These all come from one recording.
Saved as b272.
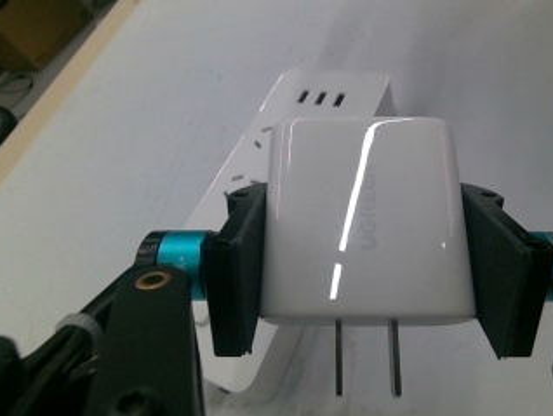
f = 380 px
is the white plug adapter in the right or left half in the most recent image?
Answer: right
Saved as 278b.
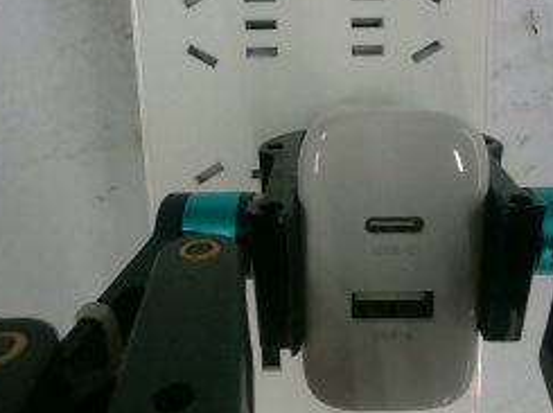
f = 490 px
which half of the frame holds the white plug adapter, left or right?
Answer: right
